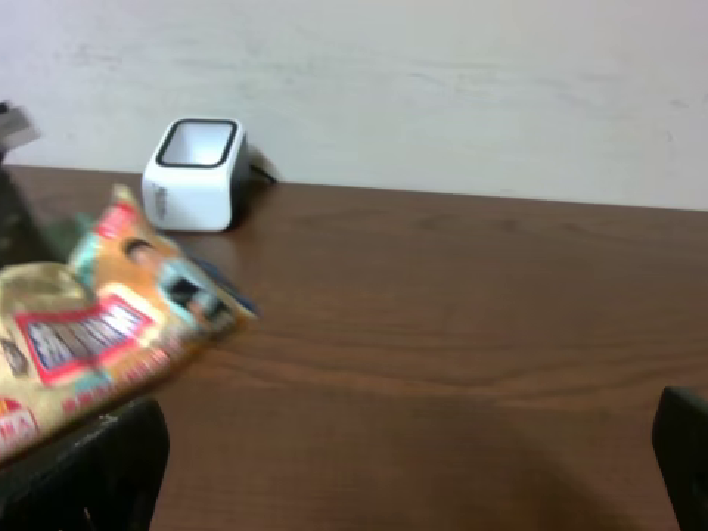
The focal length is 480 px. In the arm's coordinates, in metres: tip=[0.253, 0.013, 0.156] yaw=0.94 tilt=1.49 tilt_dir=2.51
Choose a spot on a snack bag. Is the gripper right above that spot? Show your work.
Snack bag: pixel (59, 334)
Where the gripper would land: below the image
Gap right in the image ≈ -0.192 m
Gap up in the image ≈ 0.149 m
Image right, in the arm's axes = (cos(yaw), sin(yaw)) = (cos(0.94), sin(0.94)) = (0.590, 0.808)
Image up, in the arm's axes = (-sin(yaw), cos(yaw)) = (-0.808, 0.590)
Move = gap right × image right + gap up × image up = -0.192 × (0.590, 0.808) + 0.149 × (-0.808, 0.590) = (-0.234, -0.067) m
New position = tip + move = (0.253, 0.013) + (-0.234, -0.067) = (0.019, -0.054) m
Length of the move = √((-0.234)² + (-0.067)²) = 0.243 m
Lined up (within 0.02 m)? 0.243 ≥ 0.02, so no
